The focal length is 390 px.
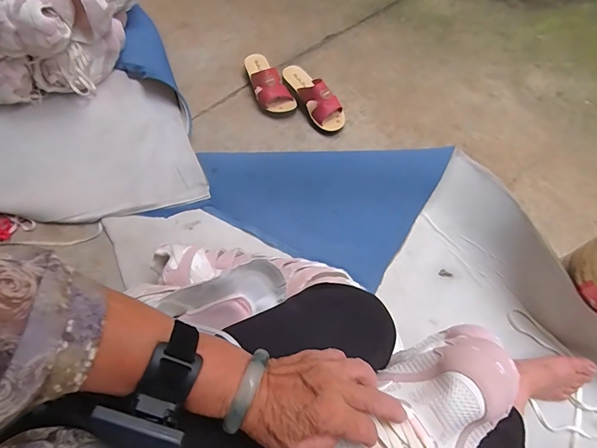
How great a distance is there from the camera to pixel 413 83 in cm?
106.8

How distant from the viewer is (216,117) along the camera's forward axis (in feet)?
3.374

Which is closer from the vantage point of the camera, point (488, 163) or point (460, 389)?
point (460, 389)

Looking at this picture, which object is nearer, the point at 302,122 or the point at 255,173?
the point at 255,173

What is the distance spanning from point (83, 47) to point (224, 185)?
50.6 cm

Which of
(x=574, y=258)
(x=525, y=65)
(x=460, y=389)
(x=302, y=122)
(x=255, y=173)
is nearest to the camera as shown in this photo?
(x=460, y=389)

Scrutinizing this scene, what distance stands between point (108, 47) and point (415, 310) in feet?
3.159

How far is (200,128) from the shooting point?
100.7 centimetres

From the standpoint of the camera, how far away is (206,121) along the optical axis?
3.351ft

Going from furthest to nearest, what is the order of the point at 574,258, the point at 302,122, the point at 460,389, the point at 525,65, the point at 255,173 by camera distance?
the point at 525,65, the point at 302,122, the point at 255,173, the point at 574,258, the point at 460,389

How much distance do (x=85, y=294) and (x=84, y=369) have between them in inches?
1.97

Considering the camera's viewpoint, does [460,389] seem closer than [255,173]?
Yes

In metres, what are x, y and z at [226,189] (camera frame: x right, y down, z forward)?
(-0.164, -0.078, 0.890)

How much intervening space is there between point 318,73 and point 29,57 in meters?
0.714

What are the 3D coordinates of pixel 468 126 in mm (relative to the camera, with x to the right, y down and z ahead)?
(429, -247, 997)

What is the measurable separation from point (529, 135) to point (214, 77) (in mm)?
839

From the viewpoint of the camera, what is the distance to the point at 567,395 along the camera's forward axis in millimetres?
696

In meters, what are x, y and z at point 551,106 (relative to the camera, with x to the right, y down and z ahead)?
(0.675, -0.312, 1.048)

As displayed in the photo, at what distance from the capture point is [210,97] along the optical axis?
1.049 metres

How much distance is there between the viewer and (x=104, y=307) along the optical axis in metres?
0.278

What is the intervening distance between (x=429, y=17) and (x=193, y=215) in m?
0.940

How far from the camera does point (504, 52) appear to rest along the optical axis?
113.1 cm

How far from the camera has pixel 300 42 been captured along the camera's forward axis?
1.142 meters
